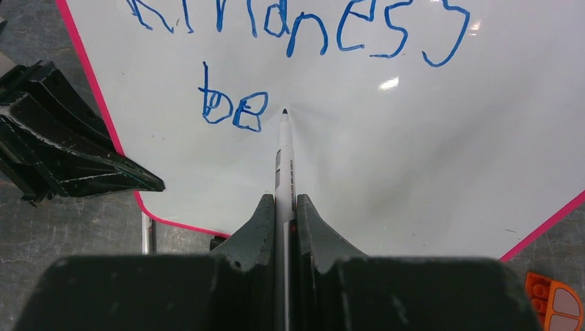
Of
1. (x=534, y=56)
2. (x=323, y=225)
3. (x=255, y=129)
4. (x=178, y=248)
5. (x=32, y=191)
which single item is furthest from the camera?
(x=178, y=248)

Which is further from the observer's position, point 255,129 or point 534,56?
point 255,129

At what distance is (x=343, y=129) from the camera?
196 mm

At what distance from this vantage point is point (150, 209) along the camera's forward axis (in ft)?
1.006

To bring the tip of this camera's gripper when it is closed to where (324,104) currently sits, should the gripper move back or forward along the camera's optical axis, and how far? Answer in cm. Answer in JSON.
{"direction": "forward", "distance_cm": 3.6}

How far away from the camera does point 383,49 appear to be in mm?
156

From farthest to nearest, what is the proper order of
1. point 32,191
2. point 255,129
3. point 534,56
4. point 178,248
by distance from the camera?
1. point 178,248
2. point 32,191
3. point 255,129
4. point 534,56

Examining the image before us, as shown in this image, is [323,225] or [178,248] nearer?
[323,225]

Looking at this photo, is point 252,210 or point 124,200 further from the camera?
point 124,200

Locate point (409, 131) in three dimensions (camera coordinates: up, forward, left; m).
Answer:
(0.022, 0.188, -0.075)

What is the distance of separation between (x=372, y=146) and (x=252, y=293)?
0.554 ft

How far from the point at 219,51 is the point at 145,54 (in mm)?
49

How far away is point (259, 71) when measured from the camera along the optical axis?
0.177 meters

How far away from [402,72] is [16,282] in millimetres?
443

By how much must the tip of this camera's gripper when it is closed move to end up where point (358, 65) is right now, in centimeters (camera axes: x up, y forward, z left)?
(7.3, 1.5, -3.8)

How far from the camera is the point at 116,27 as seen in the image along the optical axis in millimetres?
174

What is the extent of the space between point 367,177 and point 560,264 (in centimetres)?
29.7

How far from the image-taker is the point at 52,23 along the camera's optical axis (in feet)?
1.137

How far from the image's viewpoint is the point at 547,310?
305 millimetres

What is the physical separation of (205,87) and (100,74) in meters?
0.075

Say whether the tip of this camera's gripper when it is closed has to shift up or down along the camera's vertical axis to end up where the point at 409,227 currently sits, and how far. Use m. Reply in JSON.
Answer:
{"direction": "down", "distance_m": 0.034}

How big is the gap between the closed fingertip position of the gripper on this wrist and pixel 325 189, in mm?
94

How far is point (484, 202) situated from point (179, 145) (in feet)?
0.775

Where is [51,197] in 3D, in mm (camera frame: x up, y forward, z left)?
(-27, 254, 206)

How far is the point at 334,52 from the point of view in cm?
16.2

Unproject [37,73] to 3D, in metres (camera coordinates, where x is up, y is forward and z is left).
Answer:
(0.069, 0.217, 0.186)

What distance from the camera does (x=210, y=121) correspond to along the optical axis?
0.212 meters
